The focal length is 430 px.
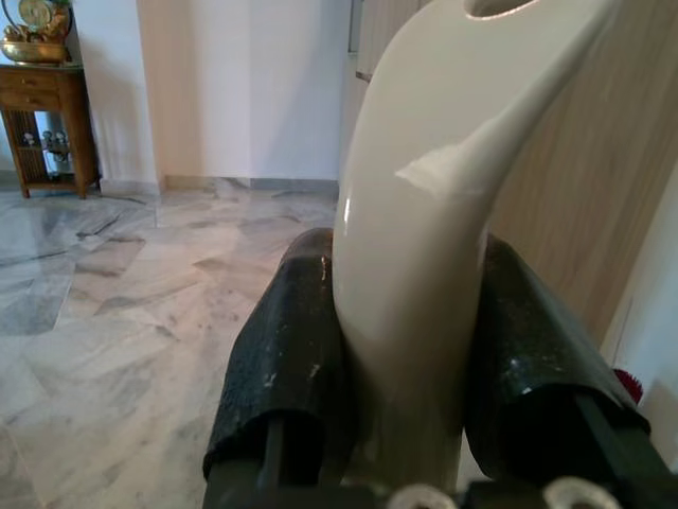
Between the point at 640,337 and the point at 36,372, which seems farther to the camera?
the point at 36,372

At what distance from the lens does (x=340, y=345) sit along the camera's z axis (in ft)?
0.210

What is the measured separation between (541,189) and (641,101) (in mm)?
225

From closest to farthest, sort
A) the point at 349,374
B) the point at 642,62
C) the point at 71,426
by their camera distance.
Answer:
1. the point at 349,374
2. the point at 642,62
3. the point at 71,426

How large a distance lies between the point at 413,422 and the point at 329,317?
0.067 ft

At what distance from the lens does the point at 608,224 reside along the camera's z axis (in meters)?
0.848

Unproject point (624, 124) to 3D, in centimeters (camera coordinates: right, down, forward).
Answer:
(51.9, -22.5, 78.7)

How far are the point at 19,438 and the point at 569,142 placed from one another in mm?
1323

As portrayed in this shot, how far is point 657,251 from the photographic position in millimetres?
858

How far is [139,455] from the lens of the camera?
3.095ft

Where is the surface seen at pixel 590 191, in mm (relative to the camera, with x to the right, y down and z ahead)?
(478, -108, 822)

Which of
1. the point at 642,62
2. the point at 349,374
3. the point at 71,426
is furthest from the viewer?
the point at 71,426

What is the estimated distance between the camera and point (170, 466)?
3.028 feet

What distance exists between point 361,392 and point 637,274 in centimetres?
102.8

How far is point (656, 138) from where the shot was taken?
797 millimetres

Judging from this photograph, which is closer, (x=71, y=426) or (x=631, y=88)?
(x=631, y=88)

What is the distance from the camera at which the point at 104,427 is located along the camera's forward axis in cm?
100.9

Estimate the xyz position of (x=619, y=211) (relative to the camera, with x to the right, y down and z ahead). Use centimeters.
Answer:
(54.4, -7.0, 83.9)

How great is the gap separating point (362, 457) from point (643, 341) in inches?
40.37

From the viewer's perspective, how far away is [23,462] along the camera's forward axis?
0.912 metres

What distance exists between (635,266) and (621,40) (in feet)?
1.440

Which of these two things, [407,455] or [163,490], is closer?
[407,455]

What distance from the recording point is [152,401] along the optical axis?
1.097m
